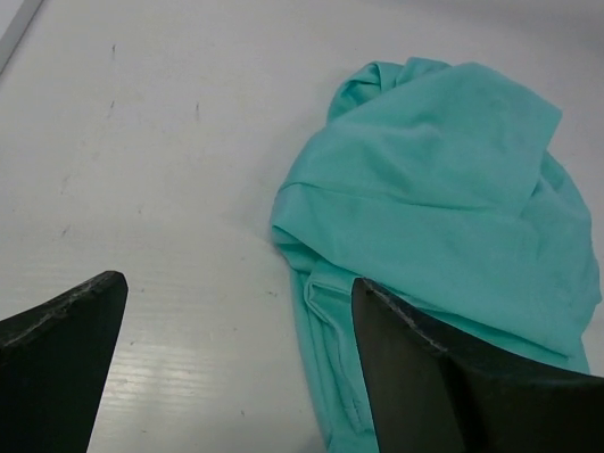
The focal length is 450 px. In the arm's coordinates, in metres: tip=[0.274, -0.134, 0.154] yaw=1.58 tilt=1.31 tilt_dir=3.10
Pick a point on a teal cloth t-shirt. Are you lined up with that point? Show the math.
Teal cloth t-shirt: at (429, 191)
Where the gripper would land, going straight down: (204, 356)
Error right in the picture: about 0.137 m
Error up in the picture: about 0.102 m
Picture right, in the arm's axes = (cos(yaw), sin(yaw)) = (cos(1.58), sin(1.58)) = (-0.009, 1.000)
Picture up, in the arm's axes = (-sin(yaw), cos(yaw)) = (-1.000, -0.009)
Move = error right * picture right + error up * picture up = 0.137 * (-0.009, 1.000) + 0.102 * (-1.000, -0.009) = (-0.103, 0.136) m
Target = tip + move = (0.274, -0.134) + (-0.103, 0.136) = (0.171, 0.002) m
Distance to move = sqrt((-0.103)^2 + 0.136^2) = 0.171 m
Lined up (within 0.02 m)? 0.171 >= 0.02, so no
